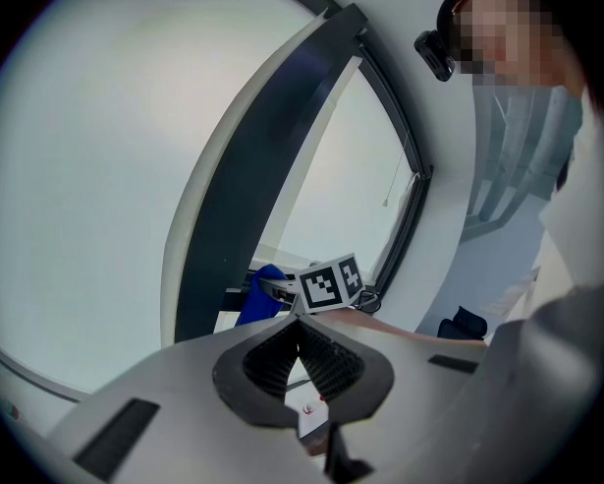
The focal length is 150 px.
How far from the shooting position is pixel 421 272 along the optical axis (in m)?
0.68

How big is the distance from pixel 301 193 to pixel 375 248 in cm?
55.3

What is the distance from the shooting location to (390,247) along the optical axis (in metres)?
0.78

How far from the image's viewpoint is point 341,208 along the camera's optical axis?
0.48 metres

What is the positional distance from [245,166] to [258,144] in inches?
1.54

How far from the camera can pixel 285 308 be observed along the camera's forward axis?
0.40m

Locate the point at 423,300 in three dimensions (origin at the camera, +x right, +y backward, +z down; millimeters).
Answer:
(637, -629, 305)

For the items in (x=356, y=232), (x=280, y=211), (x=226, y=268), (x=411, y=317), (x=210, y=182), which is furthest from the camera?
(x=411, y=317)

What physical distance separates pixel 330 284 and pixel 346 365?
0.13 meters

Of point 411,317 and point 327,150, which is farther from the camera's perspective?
point 411,317

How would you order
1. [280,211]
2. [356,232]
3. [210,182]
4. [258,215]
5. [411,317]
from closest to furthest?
[210,182] < [258,215] < [280,211] < [356,232] < [411,317]

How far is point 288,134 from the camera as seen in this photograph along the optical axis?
208mm

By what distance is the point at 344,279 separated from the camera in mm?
188

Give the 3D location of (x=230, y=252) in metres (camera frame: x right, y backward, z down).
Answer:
(-0.109, -0.213, 0.016)

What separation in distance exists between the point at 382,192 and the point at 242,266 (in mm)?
638

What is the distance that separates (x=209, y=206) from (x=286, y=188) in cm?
20.9

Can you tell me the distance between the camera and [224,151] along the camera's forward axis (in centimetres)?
16.2

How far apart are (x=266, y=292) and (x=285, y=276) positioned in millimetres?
49

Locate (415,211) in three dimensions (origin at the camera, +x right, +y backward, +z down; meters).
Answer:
(0.671, -0.750, -0.180)

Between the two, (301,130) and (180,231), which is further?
(301,130)

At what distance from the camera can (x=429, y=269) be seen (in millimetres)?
653

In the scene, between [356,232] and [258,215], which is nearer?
[258,215]

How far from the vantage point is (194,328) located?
21.1 centimetres
